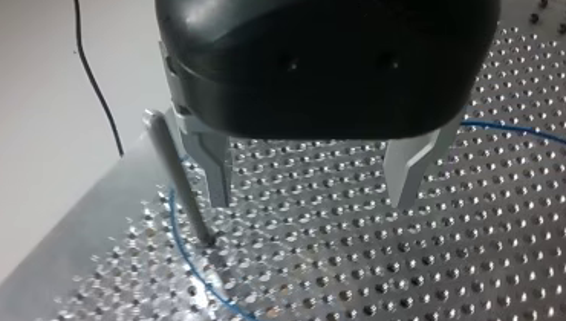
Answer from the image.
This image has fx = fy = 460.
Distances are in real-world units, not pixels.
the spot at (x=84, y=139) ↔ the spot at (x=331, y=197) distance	98.8 centimetres
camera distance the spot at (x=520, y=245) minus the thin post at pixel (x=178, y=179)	7.9 centimetres
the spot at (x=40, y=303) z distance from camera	35.3 centimetres
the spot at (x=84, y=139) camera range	121.1 centimetres
